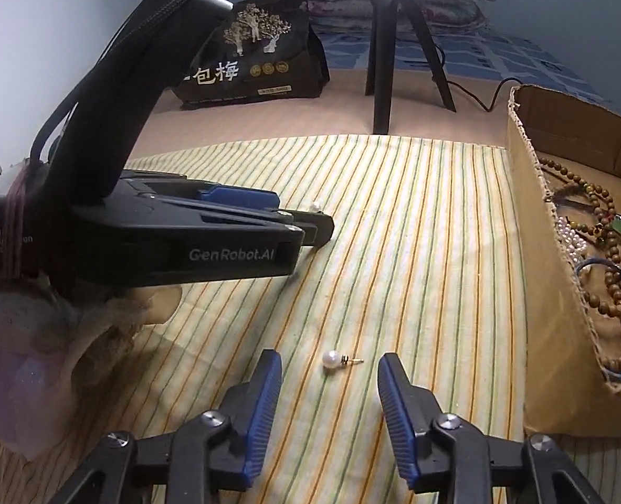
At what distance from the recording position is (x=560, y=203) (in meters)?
0.179

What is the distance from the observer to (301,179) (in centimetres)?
24.6

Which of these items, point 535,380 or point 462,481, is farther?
point 535,380

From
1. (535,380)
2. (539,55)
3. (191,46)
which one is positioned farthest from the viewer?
(539,55)

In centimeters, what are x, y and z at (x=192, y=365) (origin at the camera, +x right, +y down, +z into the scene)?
(-6.0, 5.6, 14.9)

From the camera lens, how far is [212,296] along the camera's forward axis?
0.583 ft

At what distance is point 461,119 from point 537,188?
23.1cm

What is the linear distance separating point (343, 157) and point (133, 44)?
0.207 metres

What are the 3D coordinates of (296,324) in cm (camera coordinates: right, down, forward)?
(-0.7, 3.6, 15.7)

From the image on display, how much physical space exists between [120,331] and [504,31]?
5.465 ft

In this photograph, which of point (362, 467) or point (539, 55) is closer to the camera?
point (362, 467)

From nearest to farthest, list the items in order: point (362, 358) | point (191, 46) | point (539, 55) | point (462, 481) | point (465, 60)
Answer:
point (462, 481) → point (191, 46) → point (362, 358) → point (465, 60) → point (539, 55)

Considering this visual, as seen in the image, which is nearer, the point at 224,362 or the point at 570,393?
the point at 570,393

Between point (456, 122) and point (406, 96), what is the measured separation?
0.305ft

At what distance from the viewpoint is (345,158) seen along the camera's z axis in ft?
0.848

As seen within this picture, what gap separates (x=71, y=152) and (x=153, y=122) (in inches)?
17.82

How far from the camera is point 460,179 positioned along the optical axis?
22.1 cm

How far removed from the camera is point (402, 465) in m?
0.071

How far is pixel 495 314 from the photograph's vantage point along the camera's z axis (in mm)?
140

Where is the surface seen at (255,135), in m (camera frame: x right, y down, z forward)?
(-0.059, -0.125, 0.328)

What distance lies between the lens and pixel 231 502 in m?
0.101

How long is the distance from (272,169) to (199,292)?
0.128 m

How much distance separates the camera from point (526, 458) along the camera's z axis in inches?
2.23
